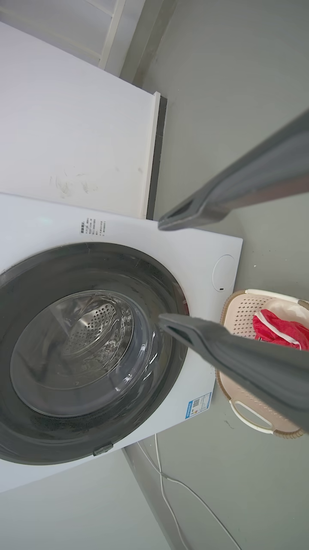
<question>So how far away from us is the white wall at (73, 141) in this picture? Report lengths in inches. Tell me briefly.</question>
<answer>About 34.3 inches.</answer>
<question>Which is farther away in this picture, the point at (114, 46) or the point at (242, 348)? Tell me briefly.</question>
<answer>The point at (114, 46) is deeper.</answer>
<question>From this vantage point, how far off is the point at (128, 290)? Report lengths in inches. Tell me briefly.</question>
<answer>Roughly 18.3 inches from the viewpoint.</answer>
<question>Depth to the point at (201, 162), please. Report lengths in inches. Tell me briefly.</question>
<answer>It's roughly 33.7 inches from the lens.</answer>
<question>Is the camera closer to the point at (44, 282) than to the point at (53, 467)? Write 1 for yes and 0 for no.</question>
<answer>1</answer>
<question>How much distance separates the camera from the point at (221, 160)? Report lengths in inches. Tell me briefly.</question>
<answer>Somewhere near 30.3 inches.</answer>
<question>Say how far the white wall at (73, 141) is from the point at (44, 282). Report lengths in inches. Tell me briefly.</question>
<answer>31.0 inches or so.</answer>
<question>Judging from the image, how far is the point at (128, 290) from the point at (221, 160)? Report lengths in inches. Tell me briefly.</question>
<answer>It comes to 24.7 inches.</answer>
